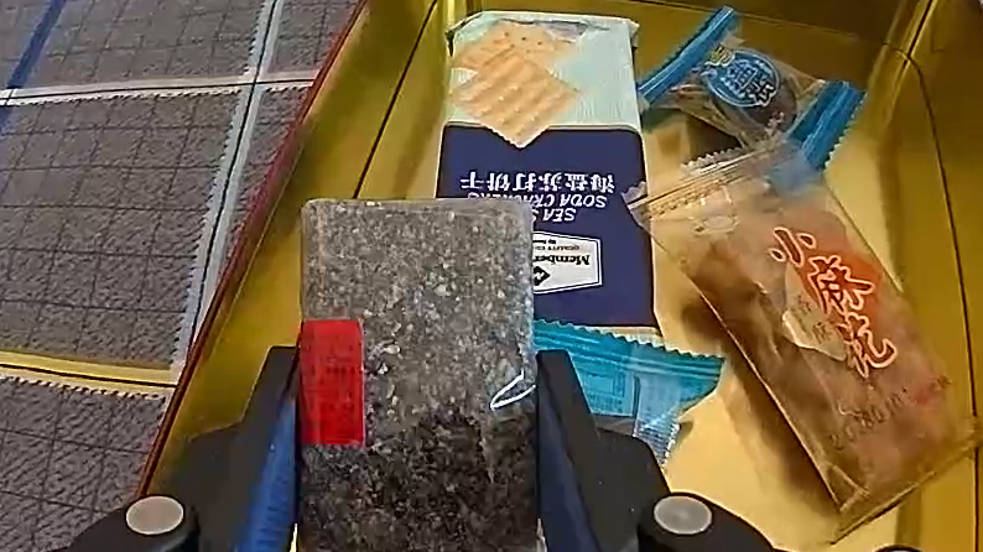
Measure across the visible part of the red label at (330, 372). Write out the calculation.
True size ≈ 1.9 cm
Edge pixels: (330, 319), (332, 444)
Size in pixels = √((332 - 330)² + (444 - 319)²) = 125 px
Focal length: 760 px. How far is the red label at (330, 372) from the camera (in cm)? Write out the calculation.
Depth = focal length · true size / size in pixels = 760 · 1.9 / 125 = 11.6 cm
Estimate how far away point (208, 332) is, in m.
0.14
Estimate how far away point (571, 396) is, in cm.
10.3
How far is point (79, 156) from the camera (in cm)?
24.0
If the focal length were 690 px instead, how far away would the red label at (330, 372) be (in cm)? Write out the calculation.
Depth = focal length · true size / size in pixels = 690 · 1.9 / 125 = 10.5 cm
